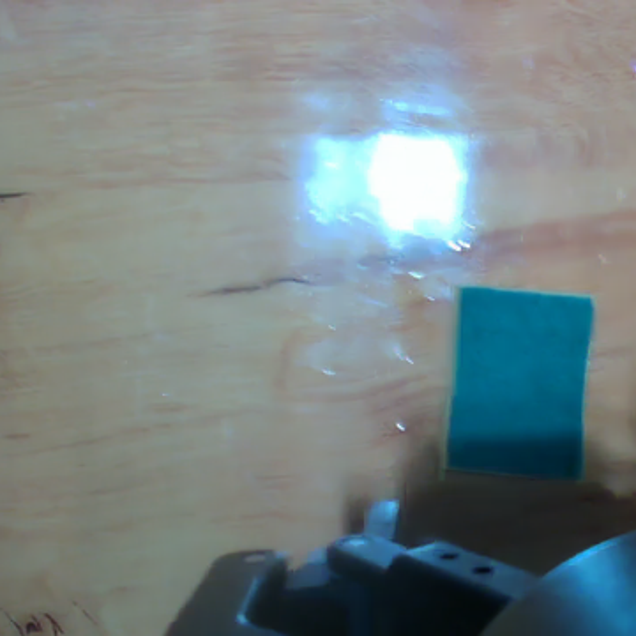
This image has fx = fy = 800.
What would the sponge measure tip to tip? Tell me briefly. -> The object referred to as the sponge is roughly 3.9 inches long.
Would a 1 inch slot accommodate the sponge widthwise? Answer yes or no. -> no
